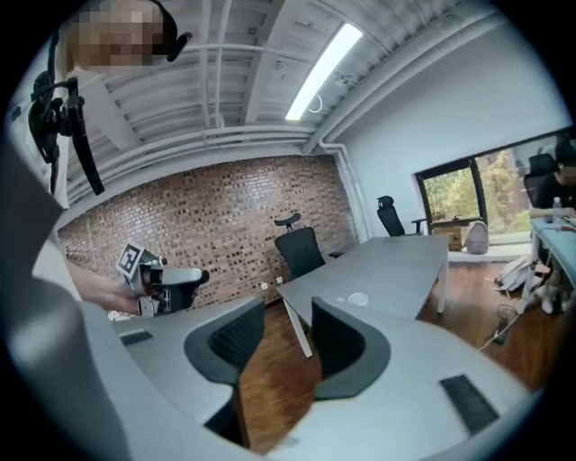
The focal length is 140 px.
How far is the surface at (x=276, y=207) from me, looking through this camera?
Roughly 205.4 cm
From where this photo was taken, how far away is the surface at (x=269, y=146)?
Roughly 208.5 cm
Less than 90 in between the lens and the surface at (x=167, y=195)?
Yes
